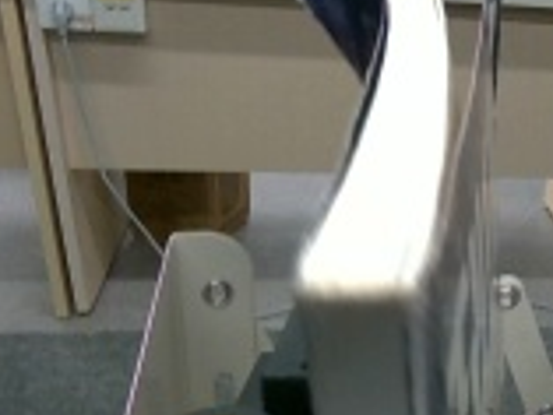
3D distance between the point at (526, 202) and the point at (51, 160) (m) ... 1.33
camera distance difference the point at (110, 223) vs the point at (177, 29) (m) ... 0.42
estimated depth of the point at (5, 29) (m) ... 1.43
the point at (51, 160) distance from viewpoint (m) ... 1.54
front-most of the point at (61, 374), the point at (526, 202) ... point at (61, 374)
